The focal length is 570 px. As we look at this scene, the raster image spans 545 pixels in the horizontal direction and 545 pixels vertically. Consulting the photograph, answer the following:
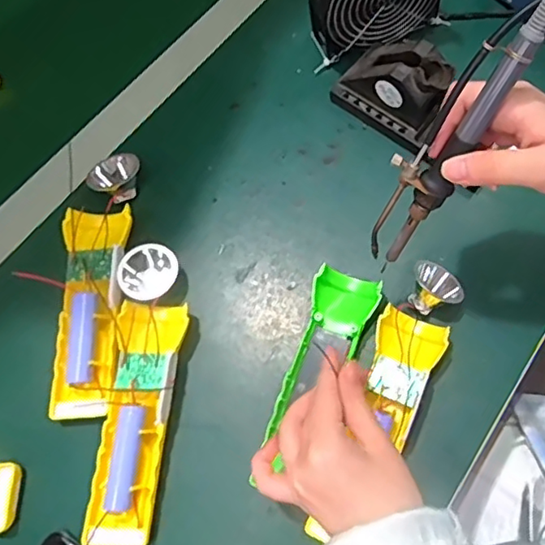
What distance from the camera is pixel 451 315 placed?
441mm

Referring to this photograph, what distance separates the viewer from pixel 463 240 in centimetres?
45.4

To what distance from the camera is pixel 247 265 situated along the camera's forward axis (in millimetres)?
480

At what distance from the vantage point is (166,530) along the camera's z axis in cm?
42.6

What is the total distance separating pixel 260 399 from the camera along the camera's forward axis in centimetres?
44.9

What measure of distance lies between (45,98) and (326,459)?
1115 millimetres

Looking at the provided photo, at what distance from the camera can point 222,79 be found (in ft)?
1.81

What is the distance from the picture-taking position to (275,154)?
50.8 centimetres

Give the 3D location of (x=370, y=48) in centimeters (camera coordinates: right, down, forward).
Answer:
(9.3, -21.3, 51.3)

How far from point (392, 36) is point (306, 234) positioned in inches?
8.18

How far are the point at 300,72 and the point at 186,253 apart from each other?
20.5 centimetres

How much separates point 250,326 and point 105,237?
13.9cm

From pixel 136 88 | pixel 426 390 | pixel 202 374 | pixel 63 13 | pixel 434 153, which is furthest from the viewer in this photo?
pixel 63 13

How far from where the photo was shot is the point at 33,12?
1145mm

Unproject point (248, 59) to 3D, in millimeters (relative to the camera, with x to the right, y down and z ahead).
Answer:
(-23, -212, 556)

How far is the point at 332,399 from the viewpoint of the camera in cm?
35.3

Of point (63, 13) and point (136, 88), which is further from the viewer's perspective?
point (63, 13)

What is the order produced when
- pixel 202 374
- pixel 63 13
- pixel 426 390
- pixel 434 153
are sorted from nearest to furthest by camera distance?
pixel 434 153, pixel 426 390, pixel 202 374, pixel 63 13

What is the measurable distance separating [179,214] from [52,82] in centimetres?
88.6

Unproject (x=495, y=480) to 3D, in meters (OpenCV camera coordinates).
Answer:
(0.205, 0.188, 0.521)

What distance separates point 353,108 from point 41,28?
913 mm

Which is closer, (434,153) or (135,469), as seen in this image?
(434,153)

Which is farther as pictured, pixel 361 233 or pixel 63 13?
pixel 63 13
